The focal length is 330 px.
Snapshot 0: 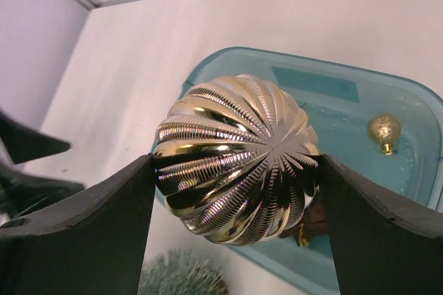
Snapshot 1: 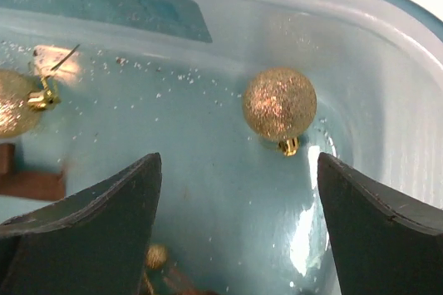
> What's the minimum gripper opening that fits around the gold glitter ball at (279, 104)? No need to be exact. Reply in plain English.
4 centimeters wide.
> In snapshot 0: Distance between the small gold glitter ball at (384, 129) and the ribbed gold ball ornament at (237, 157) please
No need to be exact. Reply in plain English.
About 32 centimeters apart.
